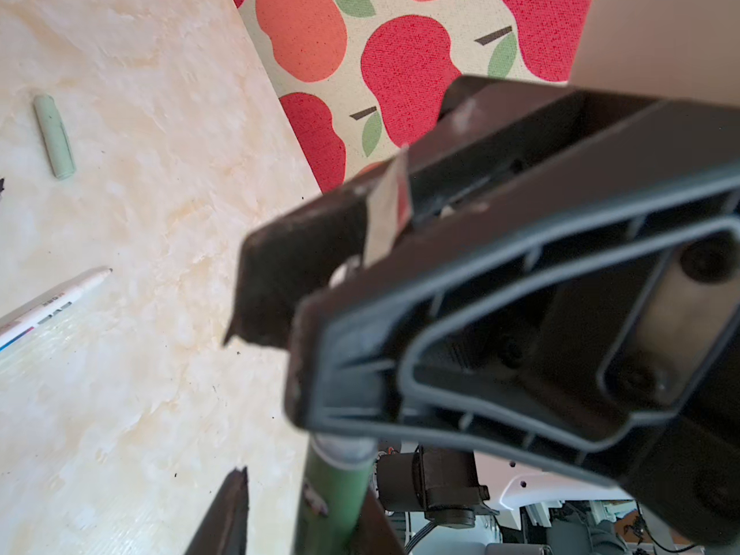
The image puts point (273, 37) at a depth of 62.1 cm.
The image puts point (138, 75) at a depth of 33.6 cm.
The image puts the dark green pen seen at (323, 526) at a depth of 7.1 cm.
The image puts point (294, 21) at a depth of 60.5 cm.
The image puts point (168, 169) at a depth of 34.2 cm.
